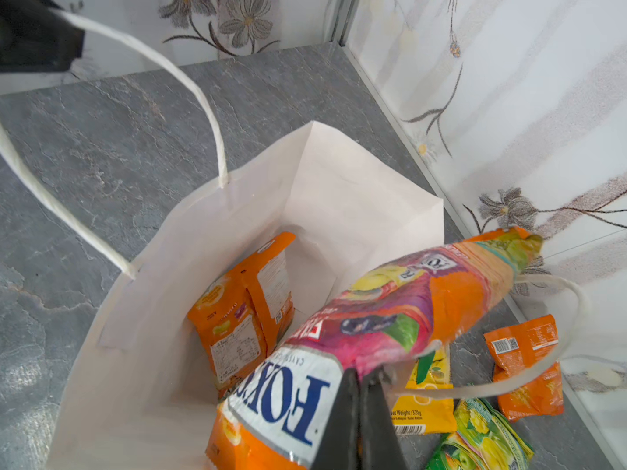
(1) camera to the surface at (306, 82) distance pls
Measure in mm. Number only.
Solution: 581
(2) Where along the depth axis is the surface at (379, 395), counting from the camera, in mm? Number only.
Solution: 84
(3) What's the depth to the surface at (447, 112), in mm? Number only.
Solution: 501
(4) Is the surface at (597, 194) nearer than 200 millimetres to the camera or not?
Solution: no
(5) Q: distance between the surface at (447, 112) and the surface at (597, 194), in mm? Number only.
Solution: 260
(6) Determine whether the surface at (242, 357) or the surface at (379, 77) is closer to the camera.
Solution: surface at (242, 357)
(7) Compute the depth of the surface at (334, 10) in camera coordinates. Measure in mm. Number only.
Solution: 585
